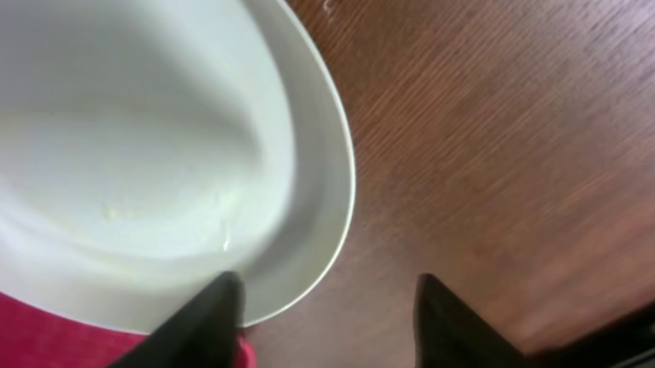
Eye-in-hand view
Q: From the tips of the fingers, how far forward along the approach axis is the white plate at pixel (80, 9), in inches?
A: Counting only the direction the gripper points, the white plate at pixel (80, 9) is ahead of the jaw tips by 2.7in.
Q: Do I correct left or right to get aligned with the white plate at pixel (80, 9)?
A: Measured against the claw, the white plate at pixel (80, 9) lies left.
